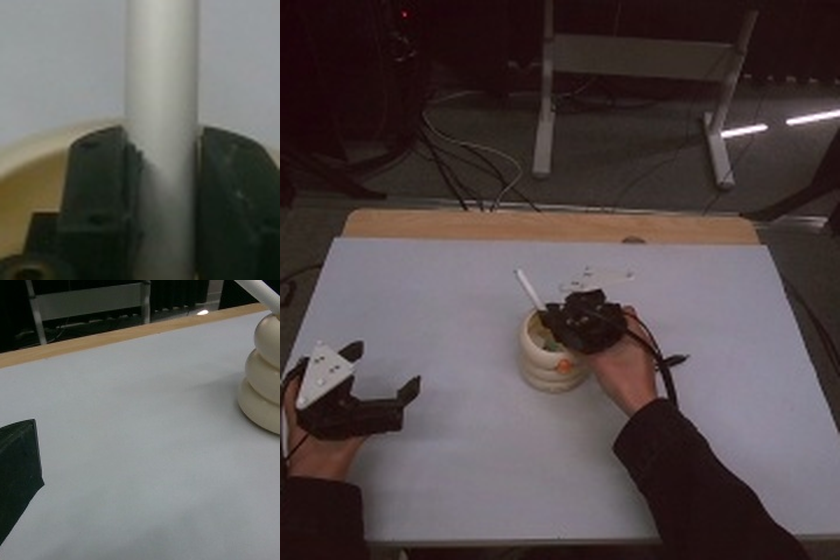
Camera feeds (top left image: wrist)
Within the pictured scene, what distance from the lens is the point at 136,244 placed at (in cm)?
9.2

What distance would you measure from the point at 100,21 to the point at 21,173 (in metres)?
0.175

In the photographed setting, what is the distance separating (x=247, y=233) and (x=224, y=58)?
0.639 feet

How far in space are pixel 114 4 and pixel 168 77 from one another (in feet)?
0.623

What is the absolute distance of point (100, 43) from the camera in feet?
0.880

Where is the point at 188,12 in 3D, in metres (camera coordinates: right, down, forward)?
(0.008, -0.022, 0.108)

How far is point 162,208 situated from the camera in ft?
0.318

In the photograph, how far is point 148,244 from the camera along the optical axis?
3.79 inches

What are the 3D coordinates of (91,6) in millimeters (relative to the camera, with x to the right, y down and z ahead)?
(-23, -61, 283)

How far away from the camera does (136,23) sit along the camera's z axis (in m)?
0.109

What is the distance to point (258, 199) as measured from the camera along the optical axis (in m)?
0.081

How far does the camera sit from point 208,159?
0.096 m

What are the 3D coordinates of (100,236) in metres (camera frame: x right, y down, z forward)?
(-0.005, 0.012, 0.074)

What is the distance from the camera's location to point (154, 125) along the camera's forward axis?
100mm

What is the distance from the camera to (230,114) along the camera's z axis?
0.244 m
